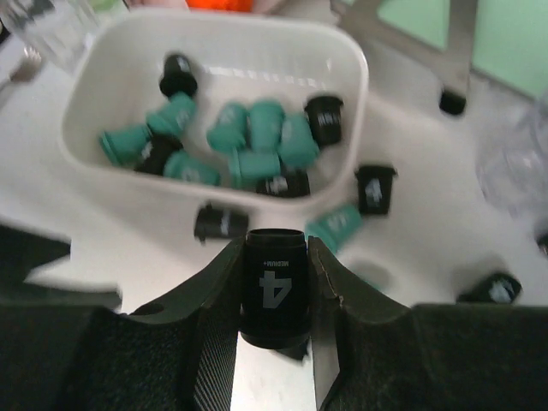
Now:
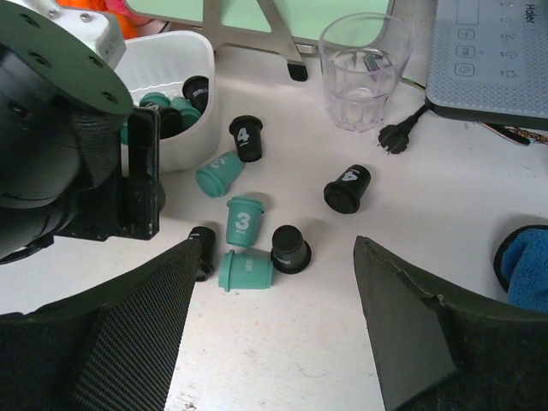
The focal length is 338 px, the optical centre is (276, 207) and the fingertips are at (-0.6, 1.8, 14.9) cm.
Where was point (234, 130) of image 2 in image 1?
[363, 177]
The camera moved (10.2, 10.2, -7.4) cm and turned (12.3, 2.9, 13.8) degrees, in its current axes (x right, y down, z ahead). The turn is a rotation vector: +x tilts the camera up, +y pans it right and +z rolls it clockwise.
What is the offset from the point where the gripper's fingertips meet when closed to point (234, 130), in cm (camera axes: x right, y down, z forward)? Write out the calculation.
Match in image 1: (363, 177)
Lens distortion: small
Corrected for the turn = (363, 177) rotated by (-12.3, -2.9, -13.8) degrees = (344, 231)
Shift in x = 344 - 234 = 110 px
Pixels from centre = 344 - 276 = 68 px
Depth = (focal length * move right - pixels from centre * move ahead) / shift = (338 * 10.2 - 68 * (-7.4)) / 110 = (3447.6 - (-503.2)) / 110 = 3950.8 / 110 = 35.9 cm
Right of the camera = (x - centre x) * depth / focal length = (234 - 276) * 35.9 / 338 = -4.5 cm
Down from the camera = (y - centre y) * depth / focal length = (130 - 207) * 35.9 / 338 = -8.2 cm
From the fingertips = (right, down, depth) - fingertips = (-4.5, -8.2, 35.9) - (-0.6, 1.8, 14.9) = (-3.9, -10.0, 21.0) cm
If I closed now, would that point be between the fingertips? no
